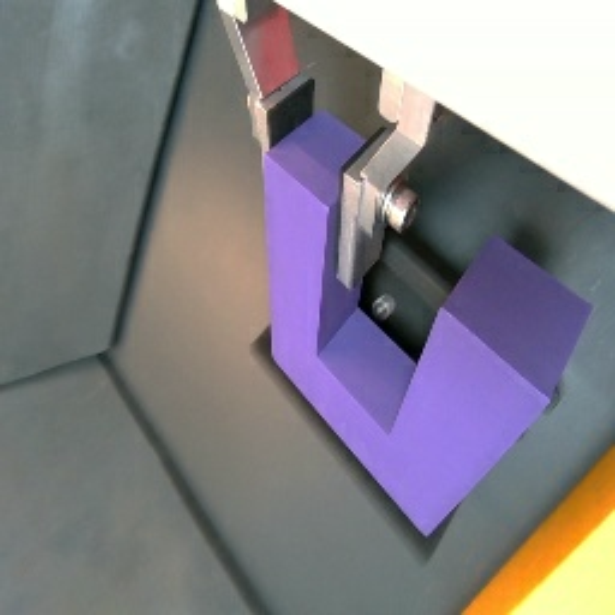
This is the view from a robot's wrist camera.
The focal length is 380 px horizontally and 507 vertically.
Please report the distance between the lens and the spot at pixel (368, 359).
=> 17.0 centimetres
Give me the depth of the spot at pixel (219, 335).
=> 27.7 centimetres
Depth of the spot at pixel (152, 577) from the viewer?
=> 28.6 centimetres
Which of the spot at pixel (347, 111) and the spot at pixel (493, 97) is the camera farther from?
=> the spot at pixel (347, 111)
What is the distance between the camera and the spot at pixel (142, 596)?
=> 28.2 centimetres
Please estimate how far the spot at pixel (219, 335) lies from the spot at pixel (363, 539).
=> 14.3 centimetres
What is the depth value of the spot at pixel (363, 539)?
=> 22.9 centimetres
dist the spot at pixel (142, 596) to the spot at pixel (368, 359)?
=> 23.9 centimetres
